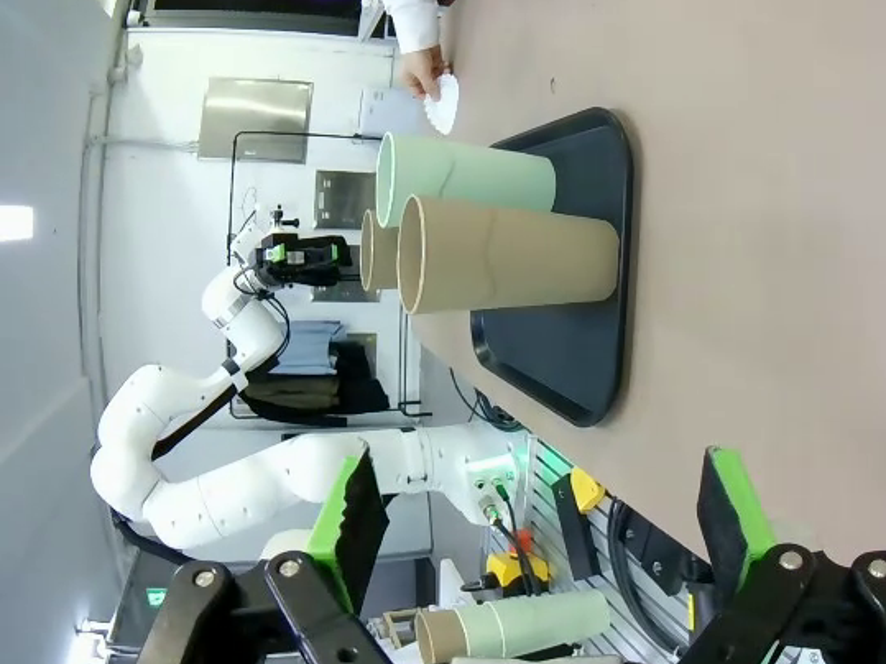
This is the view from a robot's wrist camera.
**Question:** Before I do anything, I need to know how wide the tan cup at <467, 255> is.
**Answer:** 0.069 metres

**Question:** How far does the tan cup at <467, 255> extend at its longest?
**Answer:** 0.168 metres

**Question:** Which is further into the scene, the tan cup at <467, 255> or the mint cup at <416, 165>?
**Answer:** the mint cup

